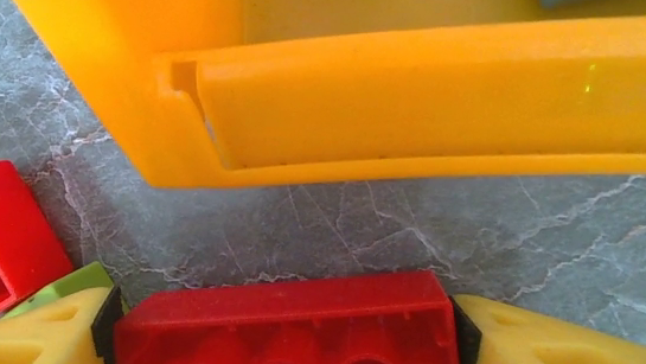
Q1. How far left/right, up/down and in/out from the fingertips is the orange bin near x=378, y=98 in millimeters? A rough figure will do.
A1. right by 12 mm, up by 50 mm and back by 10 mm

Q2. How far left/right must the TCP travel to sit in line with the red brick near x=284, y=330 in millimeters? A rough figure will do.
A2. left by 1 mm

